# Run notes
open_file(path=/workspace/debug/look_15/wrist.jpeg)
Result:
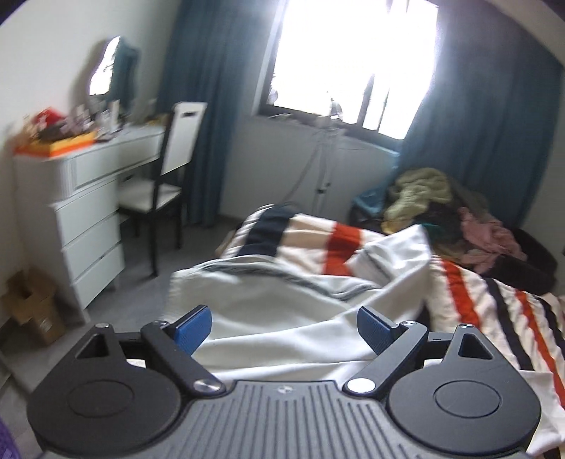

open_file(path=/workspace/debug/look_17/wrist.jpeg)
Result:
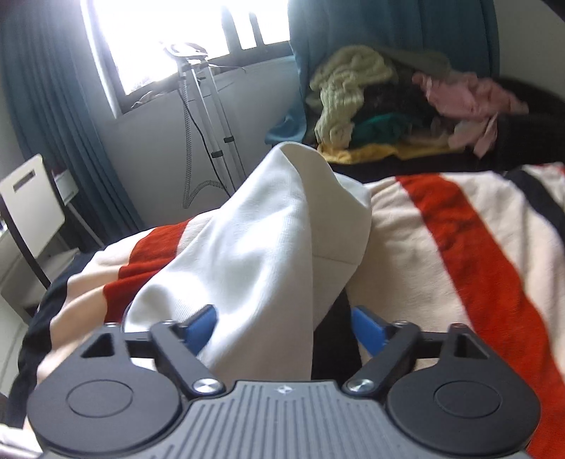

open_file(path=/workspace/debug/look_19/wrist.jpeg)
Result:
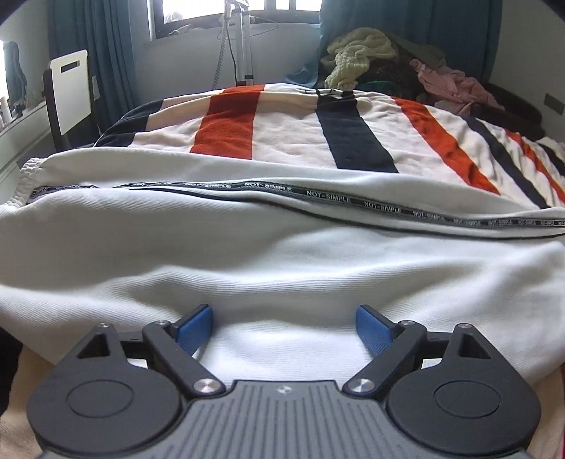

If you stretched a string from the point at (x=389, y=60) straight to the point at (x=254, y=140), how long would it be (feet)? 4.0 feet
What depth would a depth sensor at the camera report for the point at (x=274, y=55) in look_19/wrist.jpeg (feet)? 4.4 feet
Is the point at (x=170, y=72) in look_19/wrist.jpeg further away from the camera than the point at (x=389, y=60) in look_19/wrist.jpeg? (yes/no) Yes
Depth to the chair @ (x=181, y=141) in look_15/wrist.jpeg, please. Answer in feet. 4.2 feet
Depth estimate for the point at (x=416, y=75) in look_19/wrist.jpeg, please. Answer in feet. 3.4 feet
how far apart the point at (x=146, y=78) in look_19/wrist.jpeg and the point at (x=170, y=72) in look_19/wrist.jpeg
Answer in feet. 0.6 feet
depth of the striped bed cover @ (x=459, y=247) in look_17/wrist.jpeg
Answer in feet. 0.8 feet
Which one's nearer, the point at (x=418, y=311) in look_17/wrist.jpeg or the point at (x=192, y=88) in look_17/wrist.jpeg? The point at (x=418, y=311) in look_17/wrist.jpeg
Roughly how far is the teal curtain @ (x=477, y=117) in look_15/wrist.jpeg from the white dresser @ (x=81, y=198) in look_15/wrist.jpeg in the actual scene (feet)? 8.2 feet
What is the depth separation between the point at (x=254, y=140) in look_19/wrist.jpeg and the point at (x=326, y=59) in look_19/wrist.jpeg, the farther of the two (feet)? 2.7 feet
